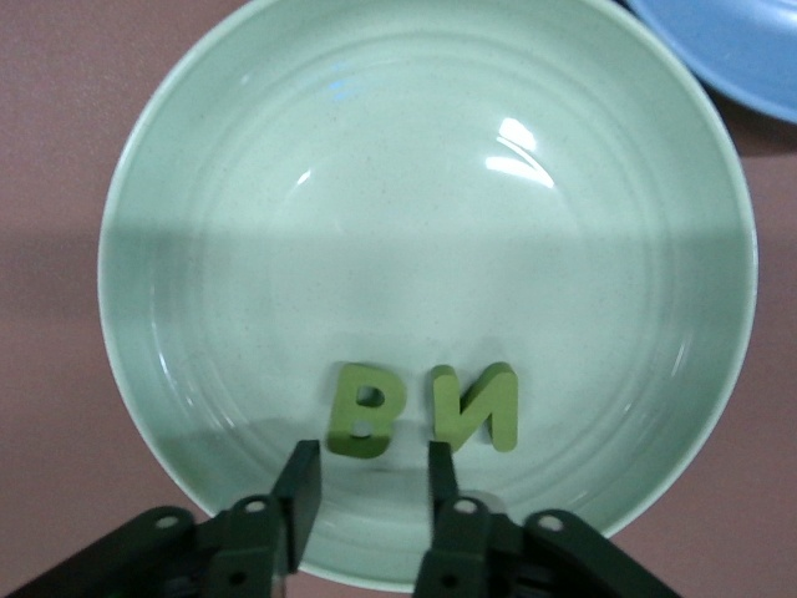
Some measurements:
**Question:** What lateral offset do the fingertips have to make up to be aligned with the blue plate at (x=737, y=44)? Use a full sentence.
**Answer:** To be in line with the blue plate at (x=737, y=44), the fingertips should slide 10.8 centimetres to the right.

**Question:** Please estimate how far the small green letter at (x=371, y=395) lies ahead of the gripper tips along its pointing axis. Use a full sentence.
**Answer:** The approach-axis offset between the TCP and the small green letter at (x=371, y=395) is 1.2 centimetres.

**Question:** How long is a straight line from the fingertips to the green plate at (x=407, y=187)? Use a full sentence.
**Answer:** The separation between the fingertips and the green plate at (x=407, y=187) measures 10.1 centimetres.

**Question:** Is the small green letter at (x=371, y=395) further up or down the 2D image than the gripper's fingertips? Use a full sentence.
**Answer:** In the 2D image, the small green letter at (x=371, y=395) appears further up.

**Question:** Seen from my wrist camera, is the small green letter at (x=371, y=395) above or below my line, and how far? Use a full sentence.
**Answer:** For the arm to point straight at the small green letter at (x=371, y=395), its up/down shift in the gripper's own frame is 2.9 centimetres up.

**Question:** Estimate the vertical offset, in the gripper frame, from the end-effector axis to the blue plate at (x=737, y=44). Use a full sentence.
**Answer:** In gripper coordinates, the vertical delta from the gripper's pointing axis to the blue plate at (x=737, y=44) is 13.9 centimetres up.

